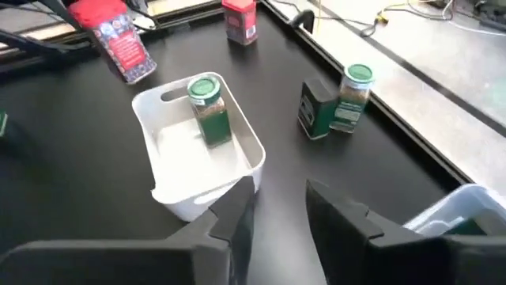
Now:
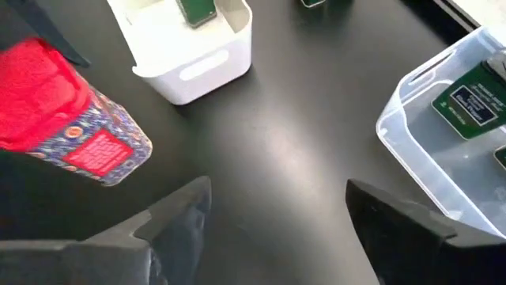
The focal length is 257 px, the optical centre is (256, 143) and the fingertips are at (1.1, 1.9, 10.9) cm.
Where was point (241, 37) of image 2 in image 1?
[254, 171]
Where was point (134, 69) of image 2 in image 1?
[153, 192]
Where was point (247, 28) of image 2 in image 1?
[260, 164]
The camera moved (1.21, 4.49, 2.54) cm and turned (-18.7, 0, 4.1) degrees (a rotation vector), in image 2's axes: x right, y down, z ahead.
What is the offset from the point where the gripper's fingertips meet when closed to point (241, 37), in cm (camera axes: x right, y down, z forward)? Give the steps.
In image 1: (254, 171)
Lens distortion: small
With the camera's turn undone = (254, 171) rotated by (18.7, 0, -4.1) degrees = (253, 86)
Parallax in y = 86 - 37 = 49 px
Pixels from centre = 86 - 143 = -57 px
Depth = (focal length × move down - pixels from centre × move ahead) / parallax = (257 × 4.49 - (-57) × 2.54) / 49 = (1153.93 - (-144.78)) / 49 = 1298.71 / 49 = 26.5 cm
Right of the camera = (x - centre x) × depth / focal length = (241 - 256) × 26.5 / 257 = -1.5 cm
Down from the camera = (y - centre y) × depth / focal length = (37 - 143) × 26.5 / 257 = -10.9 cm
Offset = (right, down, depth) - fingertips = (-1.5, -10.9, 26.5) - (1.1, 1.9, 10.9) = (-2.6, -12.8, 15.6) cm
Between the fingers? no
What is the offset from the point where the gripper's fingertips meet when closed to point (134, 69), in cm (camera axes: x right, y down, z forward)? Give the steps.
In image 1: (153, 192)
Lens distortion: small
With the camera's turn undone = (153, 192) rotated by (18.7, 0, -4.1) degrees = (155, 115)
Parallax in y = 115 - 69 = 46 px
Pixels from centre = 115 - 143 = -28 px
Depth = (focal length × move down - pixels from centre × move ahead) / parallax = (257 × 4.49 - (-28) × 2.54) / 46 = (1153.93 - (-71.12)) / 46 = 1225.05 / 46 = 26.6 cm
Right of the camera = (x - centre x) × depth / focal length = (134 - 256) × 26.6 / 257 = -12.6 cm
Down from the camera = (y - centre y) × depth / focal length = (69 - 143) × 26.6 / 257 = -7.7 cm
Offset = (right, down, depth) - fingertips = (-12.6, -7.7, 26.6) - (1.1, 1.9, 10.9) = (-13.7, -9.6, 15.7) cm
Between the fingers? no
